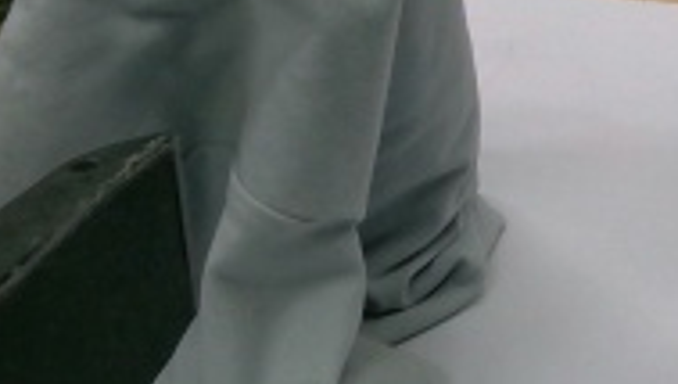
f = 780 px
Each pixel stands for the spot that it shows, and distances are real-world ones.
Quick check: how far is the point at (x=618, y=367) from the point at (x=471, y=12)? 33.1 centimeters.
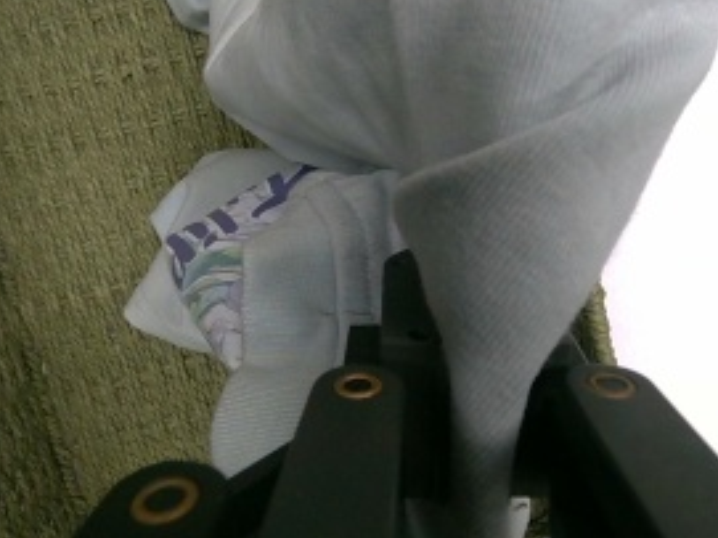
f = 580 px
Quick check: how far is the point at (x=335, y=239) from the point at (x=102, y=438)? 23.1 centimeters.
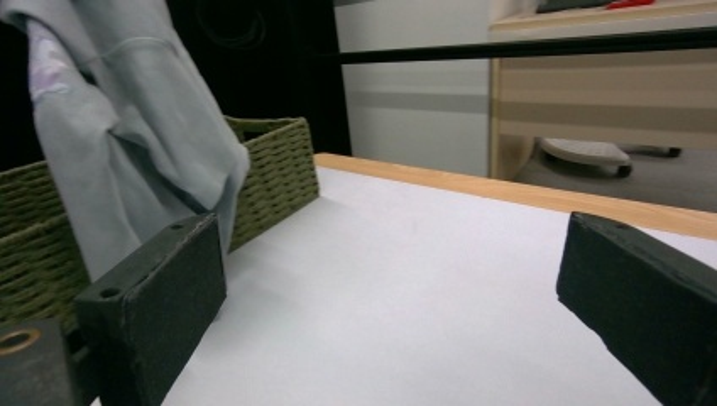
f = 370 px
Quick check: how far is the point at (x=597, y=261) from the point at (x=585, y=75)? 142.0 centimeters.
